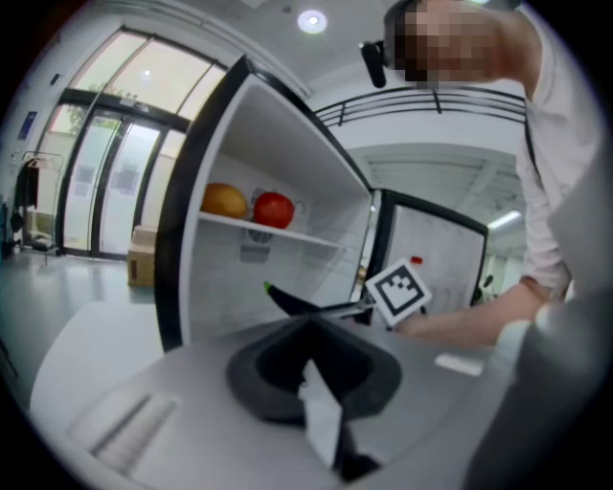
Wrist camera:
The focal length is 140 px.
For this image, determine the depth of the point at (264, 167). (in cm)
About 30.7 cm
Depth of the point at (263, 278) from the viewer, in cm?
About 40.7 cm
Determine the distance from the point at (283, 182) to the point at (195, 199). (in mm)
About 314 mm
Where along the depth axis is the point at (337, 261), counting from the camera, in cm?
About 40.8 cm
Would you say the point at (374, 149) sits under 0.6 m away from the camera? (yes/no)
No
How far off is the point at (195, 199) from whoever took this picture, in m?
About 0.097 m
